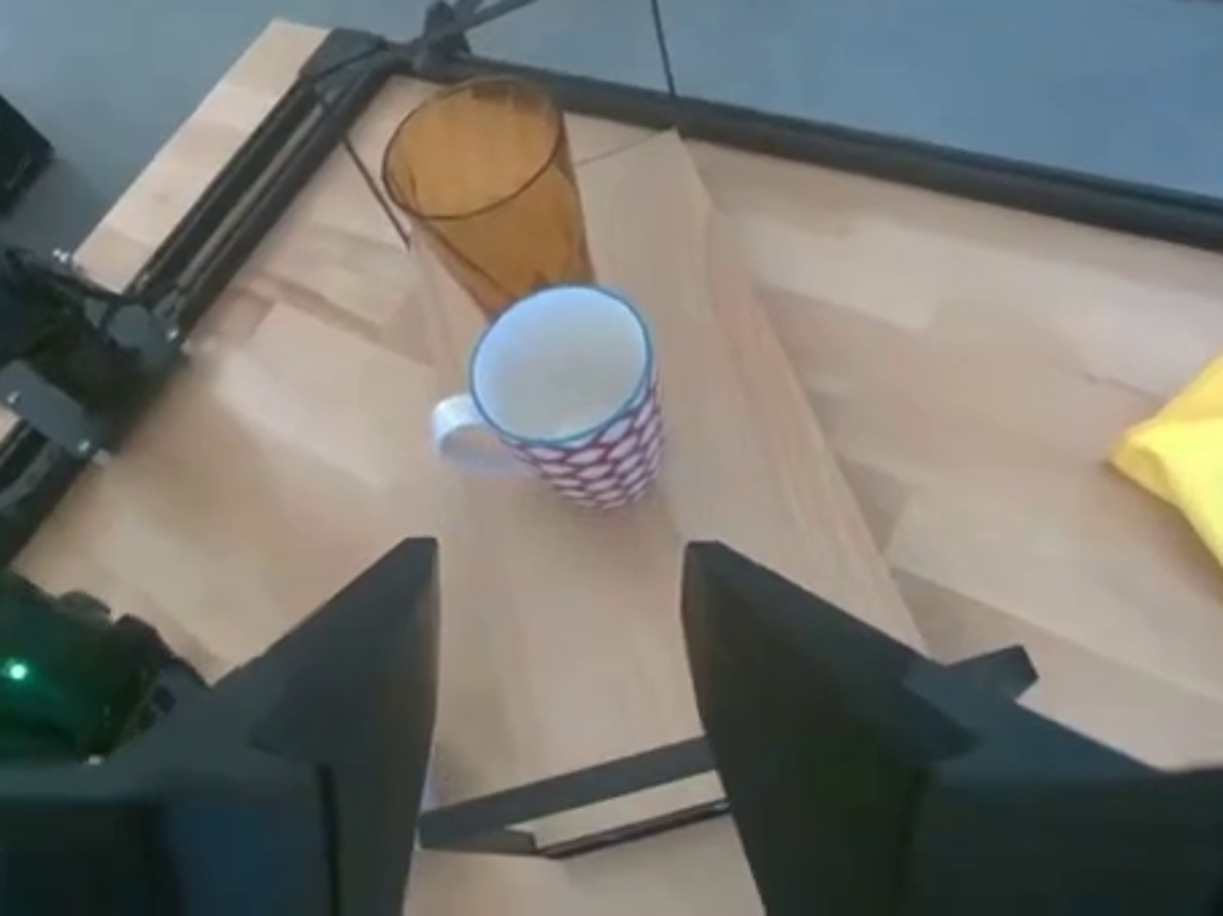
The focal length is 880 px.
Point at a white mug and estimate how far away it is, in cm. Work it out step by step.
Location: (562, 401)
Edge pixels: (474, 358), (659, 418)
Size in the image = sqrt((659 - 474)**2 + (418 - 358)**2) = 194 px
Actual size ~ 9.1 cm
Depth = focal length * actual size / size in the image = 880 * 9.1 / 194 = 41.3 cm
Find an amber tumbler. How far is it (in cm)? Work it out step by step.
Location: (479, 155)
Edge pixels: (451, 87), (526, 295)
Size in the image = sqrt((526 - 451)**2 + (295 - 87)**2) = 221 px
Actual size ~ 10.8 cm
Depth = focal length * actual size / size in the image = 880 * 10.8 / 221 = 43.0 cm
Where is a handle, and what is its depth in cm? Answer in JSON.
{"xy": [465, 444], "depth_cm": 42.1}
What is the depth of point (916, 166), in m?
0.555
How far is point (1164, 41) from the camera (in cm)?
154.8
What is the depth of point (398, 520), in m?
0.570
